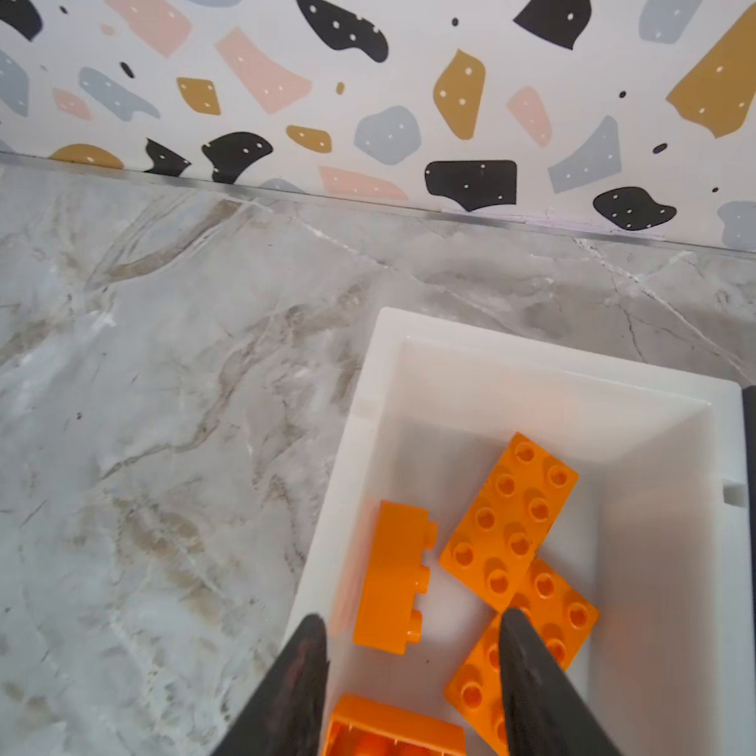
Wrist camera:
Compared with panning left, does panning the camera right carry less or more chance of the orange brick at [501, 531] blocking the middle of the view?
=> More.
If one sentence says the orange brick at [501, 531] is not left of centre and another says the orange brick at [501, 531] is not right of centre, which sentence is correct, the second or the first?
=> The first.
